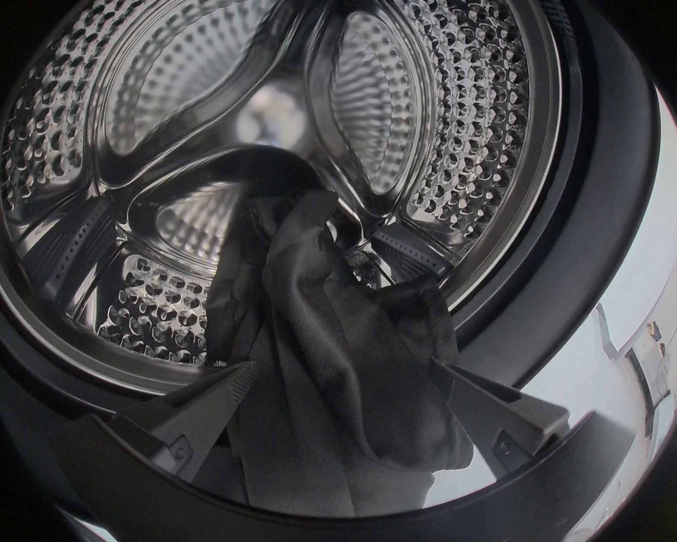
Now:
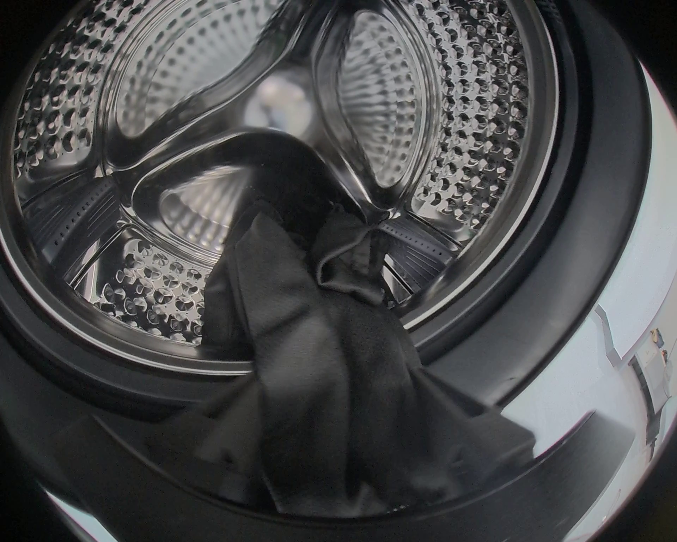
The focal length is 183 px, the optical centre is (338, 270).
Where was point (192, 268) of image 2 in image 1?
[192, 281]
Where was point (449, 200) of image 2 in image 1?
[443, 207]
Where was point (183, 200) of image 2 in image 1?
[178, 214]
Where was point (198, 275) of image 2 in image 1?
[198, 288]
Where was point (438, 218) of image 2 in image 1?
[435, 222]
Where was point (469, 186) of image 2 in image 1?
[464, 194]
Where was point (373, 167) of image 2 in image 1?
[367, 173]
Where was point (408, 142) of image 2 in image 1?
[403, 146]
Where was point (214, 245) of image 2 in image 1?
[211, 256]
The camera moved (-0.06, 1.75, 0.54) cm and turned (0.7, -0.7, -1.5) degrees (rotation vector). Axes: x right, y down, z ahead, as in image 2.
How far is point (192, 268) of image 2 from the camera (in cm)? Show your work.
In image 1: (192, 281)
Lens distortion: too large to triangulate
Depth ≈ 22.2 cm
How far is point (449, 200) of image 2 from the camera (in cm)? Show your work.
In image 1: (443, 207)
Lens distortion: too large to triangulate
Depth ≈ 25.5 cm
